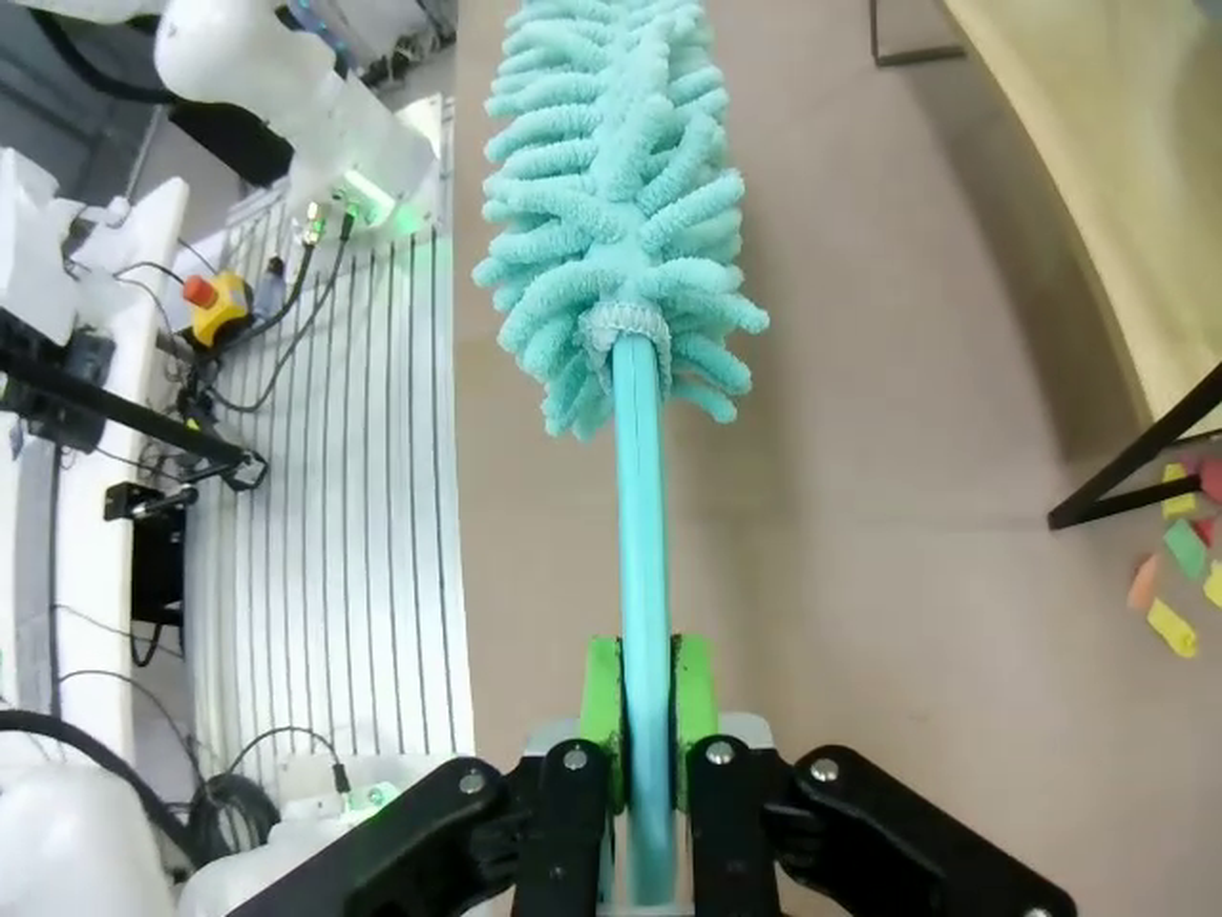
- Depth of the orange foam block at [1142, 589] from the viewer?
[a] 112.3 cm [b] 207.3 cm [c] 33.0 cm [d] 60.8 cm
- [c] 33.0 cm
